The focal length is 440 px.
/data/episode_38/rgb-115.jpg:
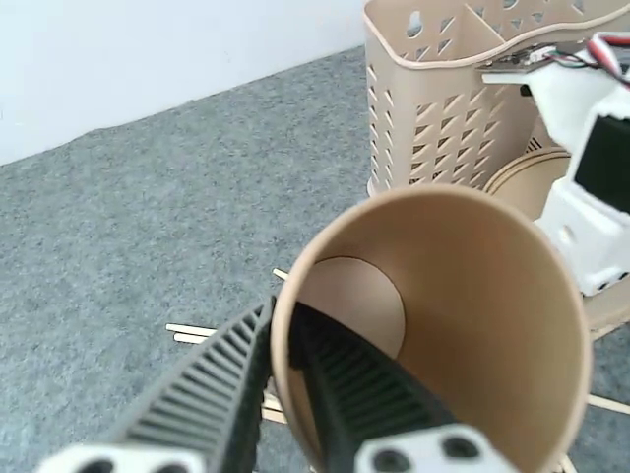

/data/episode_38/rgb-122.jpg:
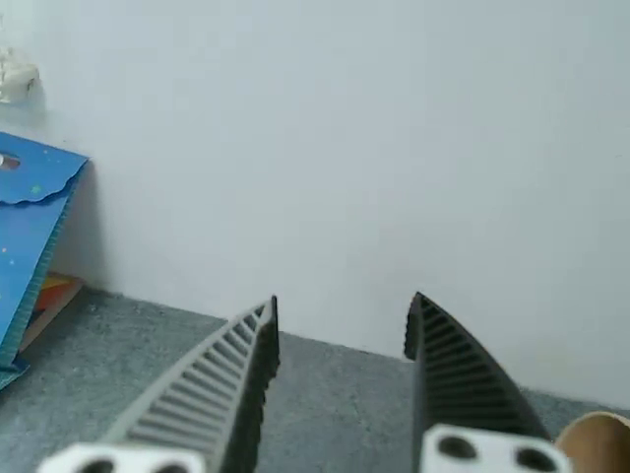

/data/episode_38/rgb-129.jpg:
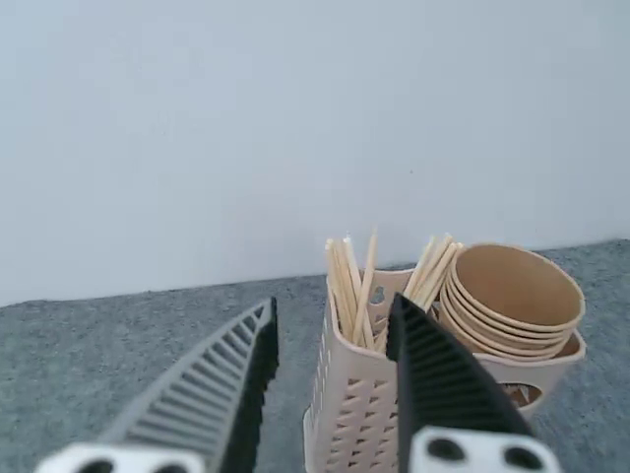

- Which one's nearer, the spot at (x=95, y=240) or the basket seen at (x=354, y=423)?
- The basket seen at (x=354, y=423).
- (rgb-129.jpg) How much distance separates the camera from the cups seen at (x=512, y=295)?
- About 30.4 centimeters.
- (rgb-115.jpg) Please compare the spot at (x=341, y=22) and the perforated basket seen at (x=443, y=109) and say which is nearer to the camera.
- The perforated basket seen at (x=443, y=109).
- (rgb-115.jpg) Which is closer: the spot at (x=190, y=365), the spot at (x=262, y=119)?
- The spot at (x=190, y=365).
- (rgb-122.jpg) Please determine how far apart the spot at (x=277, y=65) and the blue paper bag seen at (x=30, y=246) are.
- About 29.3 centimeters.
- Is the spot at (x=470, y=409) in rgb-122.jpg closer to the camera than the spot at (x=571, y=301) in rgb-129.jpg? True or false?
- True.
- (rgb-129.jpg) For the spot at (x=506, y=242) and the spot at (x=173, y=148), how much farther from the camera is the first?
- About 21.6 centimeters.
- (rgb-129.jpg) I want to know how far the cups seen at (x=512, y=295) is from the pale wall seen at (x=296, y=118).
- About 25.1 centimeters.
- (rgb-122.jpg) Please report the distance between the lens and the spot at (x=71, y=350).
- About 49.0 centimeters.
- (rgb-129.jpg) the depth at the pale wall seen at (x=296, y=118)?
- About 43.0 centimeters.
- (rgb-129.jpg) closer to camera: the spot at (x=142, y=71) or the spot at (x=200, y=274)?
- The spot at (x=142, y=71).
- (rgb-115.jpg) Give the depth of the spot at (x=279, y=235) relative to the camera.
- About 37.1 centimeters.
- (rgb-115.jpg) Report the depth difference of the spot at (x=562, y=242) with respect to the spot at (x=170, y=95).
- About -28.6 centimeters.
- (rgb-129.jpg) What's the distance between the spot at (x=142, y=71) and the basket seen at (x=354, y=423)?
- About 31.4 centimeters.
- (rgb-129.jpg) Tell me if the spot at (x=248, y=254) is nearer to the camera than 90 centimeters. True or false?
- True.
